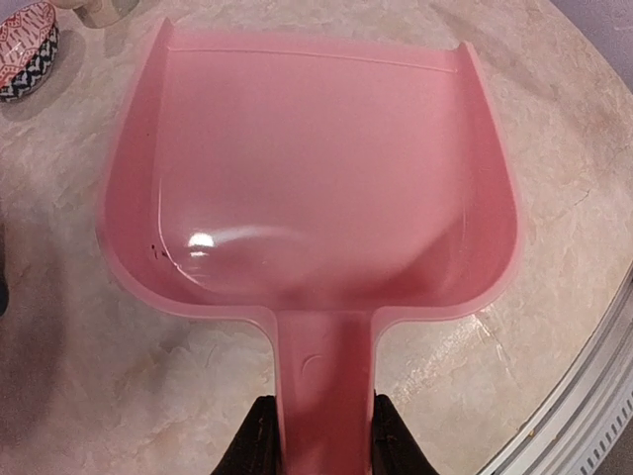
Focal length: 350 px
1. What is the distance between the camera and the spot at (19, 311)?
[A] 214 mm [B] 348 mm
[A]
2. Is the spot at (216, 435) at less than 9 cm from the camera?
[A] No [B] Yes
[A]
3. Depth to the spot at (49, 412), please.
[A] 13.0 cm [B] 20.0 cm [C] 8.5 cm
[B]
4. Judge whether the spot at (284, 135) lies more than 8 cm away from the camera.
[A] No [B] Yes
[B]
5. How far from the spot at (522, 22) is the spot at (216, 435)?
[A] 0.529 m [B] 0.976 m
[A]
